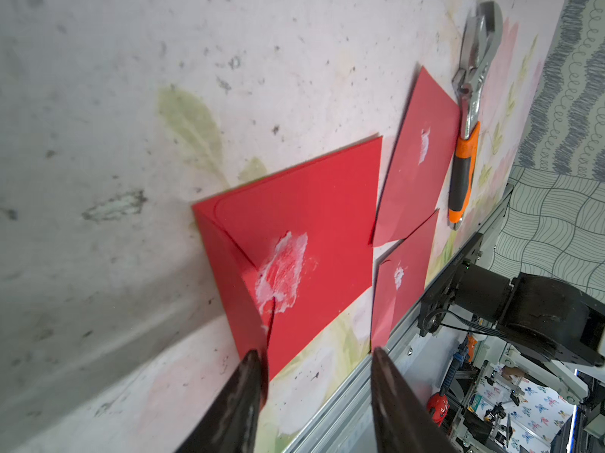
pixel column 207, row 325 or pixel column 95, row 109 farther away ... pixel column 207, row 325
pixel column 589, row 301 or pixel column 343, row 25 farther away ... pixel column 589, row 301
pixel column 229, row 355 or pixel column 388, row 174 farther away ... pixel column 388, row 174
pixel column 283, row 157 depth value ... 11 centimetres
pixel column 95, row 109 / pixel column 589, row 301 distance ... 43 centimetres
estimated 3D distance, pixel column 388, row 174 to pixel column 283, row 157 ... 9 centimetres
true distance pixel column 343, row 25 to pixel column 207, row 325 ... 13 centimetres
